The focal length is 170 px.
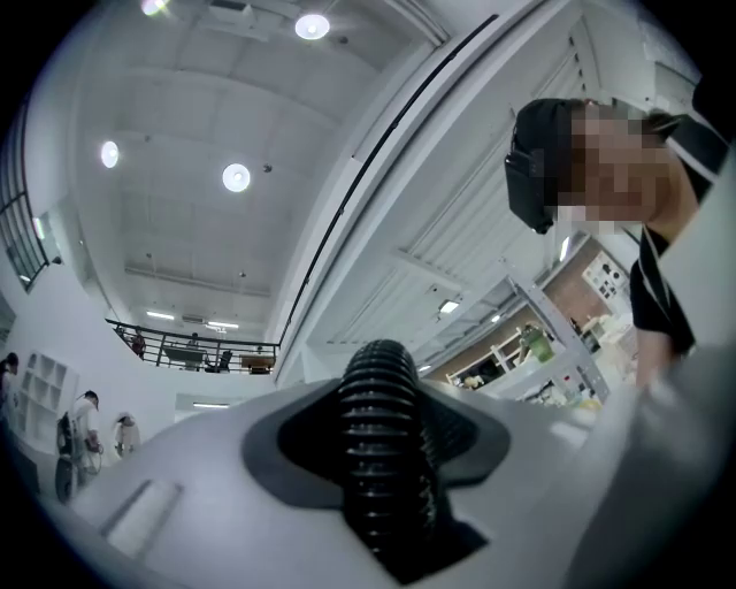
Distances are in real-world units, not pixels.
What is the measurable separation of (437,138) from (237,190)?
3.477 meters

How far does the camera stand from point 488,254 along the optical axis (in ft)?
8.107

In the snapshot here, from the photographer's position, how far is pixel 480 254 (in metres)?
2.405

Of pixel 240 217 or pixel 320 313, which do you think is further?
pixel 240 217

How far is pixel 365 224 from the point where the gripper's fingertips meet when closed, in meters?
1.467

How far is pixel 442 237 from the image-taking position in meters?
1.923

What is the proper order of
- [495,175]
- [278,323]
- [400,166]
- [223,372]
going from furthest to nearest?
1. [278,323]
2. [223,372]
3. [495,175]
4. [400,166]

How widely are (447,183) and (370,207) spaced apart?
802 mm

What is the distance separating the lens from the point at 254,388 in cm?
347.1

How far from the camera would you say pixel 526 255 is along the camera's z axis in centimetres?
280.9

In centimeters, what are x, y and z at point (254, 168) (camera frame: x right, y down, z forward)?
(-276.3, -291.5, 304.7)

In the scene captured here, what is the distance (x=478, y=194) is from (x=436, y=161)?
919 mm

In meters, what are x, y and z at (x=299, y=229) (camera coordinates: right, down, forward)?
(-2.117, -1.838, 4.588)

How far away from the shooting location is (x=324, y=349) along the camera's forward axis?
2.816 m

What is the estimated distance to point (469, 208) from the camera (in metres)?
1.714

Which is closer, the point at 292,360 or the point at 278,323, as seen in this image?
the point at 292,360

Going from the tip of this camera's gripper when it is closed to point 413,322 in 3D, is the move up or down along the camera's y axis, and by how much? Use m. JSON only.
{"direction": "down", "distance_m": 0.536}

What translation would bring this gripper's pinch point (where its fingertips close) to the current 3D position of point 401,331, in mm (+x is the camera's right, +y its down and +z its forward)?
(596, 763, 3490)

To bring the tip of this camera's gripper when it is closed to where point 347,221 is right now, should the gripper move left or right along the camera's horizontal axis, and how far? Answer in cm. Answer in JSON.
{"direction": "left", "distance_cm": 23.6}

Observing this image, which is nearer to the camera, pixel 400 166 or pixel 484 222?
pixel 400 166

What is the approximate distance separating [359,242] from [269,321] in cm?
707.4

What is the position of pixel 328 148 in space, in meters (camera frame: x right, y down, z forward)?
(-1.032, -3.311, 3.223)

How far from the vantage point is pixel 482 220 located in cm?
189.4

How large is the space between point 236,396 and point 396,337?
4.171 m

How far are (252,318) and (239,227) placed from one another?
4.271 meters

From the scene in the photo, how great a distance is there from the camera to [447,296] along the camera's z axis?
9.848 feet

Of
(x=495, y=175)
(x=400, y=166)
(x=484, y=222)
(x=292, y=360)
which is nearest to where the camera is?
(x=400, y=166)
